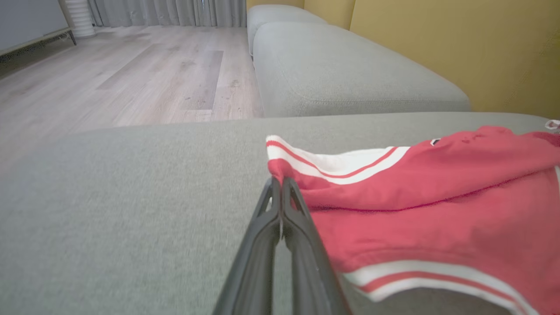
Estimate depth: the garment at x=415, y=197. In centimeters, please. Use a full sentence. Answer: The estimated depth of the garment at x=415, y=197 from the camera is 15.5 centimetres.
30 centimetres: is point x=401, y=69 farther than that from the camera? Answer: yes
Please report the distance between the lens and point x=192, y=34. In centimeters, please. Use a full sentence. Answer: Measured from the camera, point x=192, y=34 is 251.9 centimetres away.
